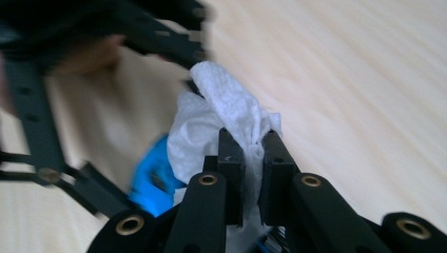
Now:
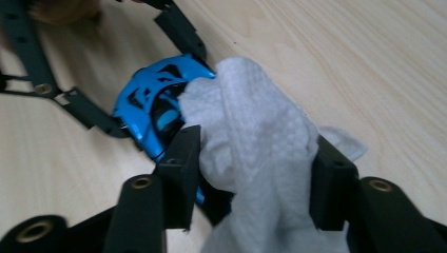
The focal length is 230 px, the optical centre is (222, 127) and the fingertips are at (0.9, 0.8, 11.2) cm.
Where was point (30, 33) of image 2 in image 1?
[43, 110]
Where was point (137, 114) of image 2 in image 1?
[161, 198]
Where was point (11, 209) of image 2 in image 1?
out of view
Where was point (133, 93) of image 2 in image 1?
[155, 168]
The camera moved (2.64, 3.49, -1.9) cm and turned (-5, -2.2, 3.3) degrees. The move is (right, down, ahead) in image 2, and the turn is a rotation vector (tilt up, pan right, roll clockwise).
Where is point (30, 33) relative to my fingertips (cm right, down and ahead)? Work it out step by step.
Match in image 1: (43, 110)
Lens distortion: small
Without the rotation = (43, 110) rotated by (5, 2.2, -3.3) degrees = (54, 100)
Disparity in y = 100 - 33 = 67 px
Pixels from centre = 100 - 127 = -27 px
Depth = (focal length * move down - pixels from centre * move ahead) / disparity = (230 * 3.49 - (-27) * (-1.9)) / 67 = (802.7 - 51.3) / 67 = 751.4 / 67 = 11.2 cm
Right of the camera ≈ -9.5 cm
Down from the camera ≈ -4.6 cm
Offset = (right, down, depth) - fingertips = (-9.5, -4.6, 11.2) - (0.9, 0.8, 11.2) = (-10.4, -5.4, 0.0) cm
If I closed now, would that point be between the fingertips? no
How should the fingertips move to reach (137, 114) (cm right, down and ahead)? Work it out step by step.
Match in image 1: (161, 198)
Lens distortion: small
Without the rotation = (161, 198) rotated by (5, 2.2, -3.3) degrees = (175, 179)
Disparity in y = 179 - 114 = 65 px
Pixels from centre = 179 - 127 = 52 px
Depth = (focal length * move down - pixels from centre * move ahead) / disparity = (230 * 3.49 - 52 * (-1.9)) / 65 = (802.7 - (-98.8)) / 65 = 901.5 / 65 = 13.9 cm
Right of the camera = (x - centre x) * depth / focal length = (137 - 222) * 13.9 / 230 = -5.1 cm
Down from the camera = (y - centre y) * depth / focal length = (114 - 127) * 13.9 / 230 = -0.8 cm
Offset = (right, down, depth) - fingertips = (-5.1, -0.8, 13.9) - (0.9, 0.8, 11.2) = (-6.0, -1.6, 2.7) cm
If I closed now, would that point be between the fingertips? no
